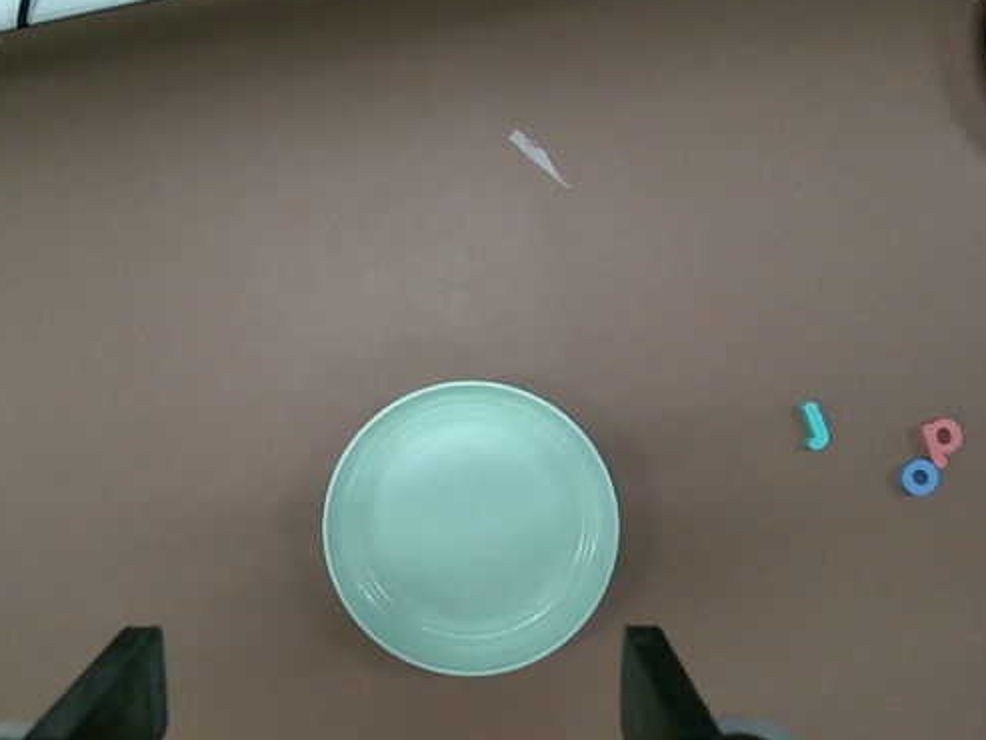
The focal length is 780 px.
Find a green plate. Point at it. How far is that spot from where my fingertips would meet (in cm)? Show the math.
Where the fingertips would meet: pixel (395, 643), depth ≈ 16.4 cm
Green plate: pixel (471, 521), depth ≈ 54.0 cm
Forward = object depth − fingertip depth = 54.0 − 16.4 = 37.6 cm
Right of the fingertips ≈ 2.9 cm
Down from the fingertips ≈ 5.6 cm
Straight-line distance = √(forward² + right² + down²) = √(37.6² + 2.9² + 5.6²) = 38.1 cm
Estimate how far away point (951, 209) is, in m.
0.536
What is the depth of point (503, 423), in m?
0.538
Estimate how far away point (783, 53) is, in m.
0.539
